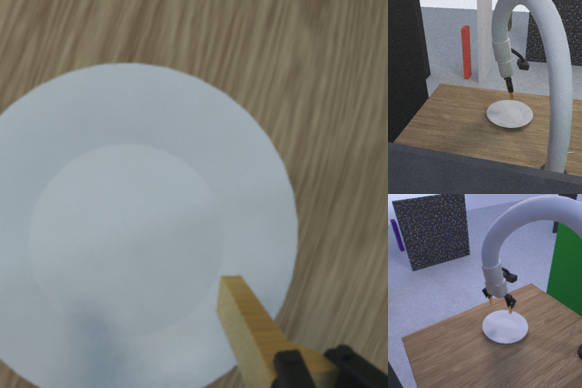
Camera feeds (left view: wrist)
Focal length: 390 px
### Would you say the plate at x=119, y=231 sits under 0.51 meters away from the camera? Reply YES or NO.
YES

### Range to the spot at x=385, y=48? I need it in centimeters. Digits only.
26.8

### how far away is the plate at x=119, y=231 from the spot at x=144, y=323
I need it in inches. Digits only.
2.4

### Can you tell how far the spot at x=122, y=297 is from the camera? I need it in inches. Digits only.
8.8

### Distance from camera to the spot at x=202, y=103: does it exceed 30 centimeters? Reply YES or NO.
NO

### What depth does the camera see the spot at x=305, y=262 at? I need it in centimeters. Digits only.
25.9

